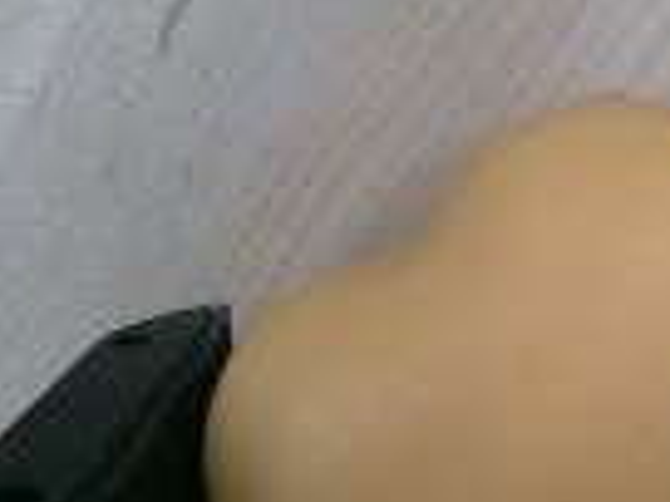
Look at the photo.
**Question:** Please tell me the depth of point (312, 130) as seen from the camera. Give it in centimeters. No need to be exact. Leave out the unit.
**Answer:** 11

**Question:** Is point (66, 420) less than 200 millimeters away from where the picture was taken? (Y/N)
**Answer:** Y

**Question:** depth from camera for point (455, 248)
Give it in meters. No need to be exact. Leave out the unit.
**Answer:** 0.07

